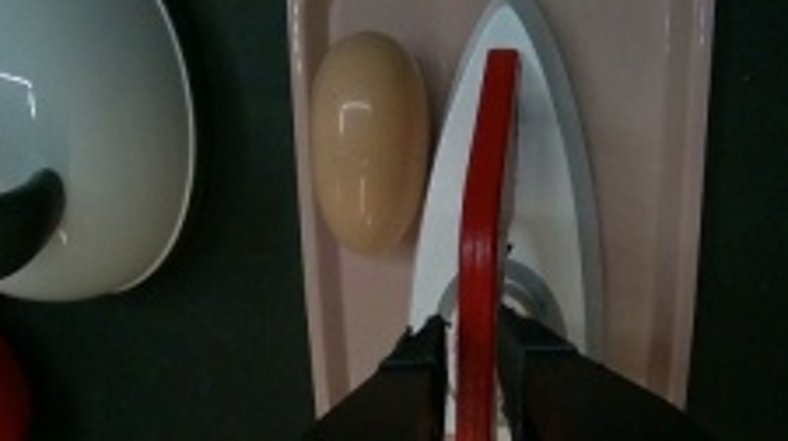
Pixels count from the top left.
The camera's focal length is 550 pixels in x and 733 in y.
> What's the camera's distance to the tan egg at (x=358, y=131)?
Approx. 18.9 centimeters
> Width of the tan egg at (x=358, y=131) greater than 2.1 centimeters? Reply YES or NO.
YES
